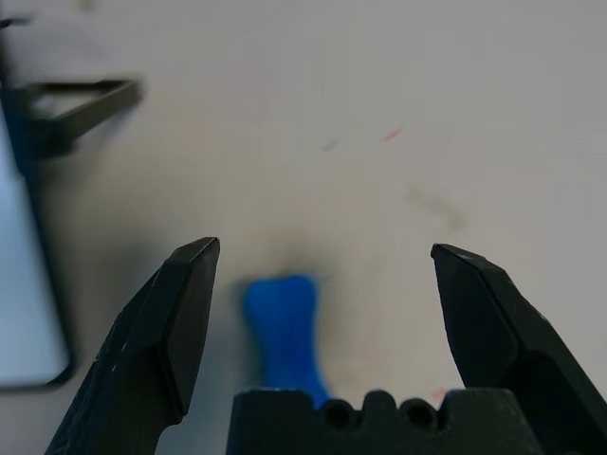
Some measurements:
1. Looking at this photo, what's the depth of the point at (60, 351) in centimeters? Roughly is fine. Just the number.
17
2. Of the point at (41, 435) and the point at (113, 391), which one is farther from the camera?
point at (41, 435)
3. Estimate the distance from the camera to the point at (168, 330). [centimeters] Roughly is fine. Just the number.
8
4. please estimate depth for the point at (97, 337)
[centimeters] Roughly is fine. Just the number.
17
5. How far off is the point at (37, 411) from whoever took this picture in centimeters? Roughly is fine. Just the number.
16
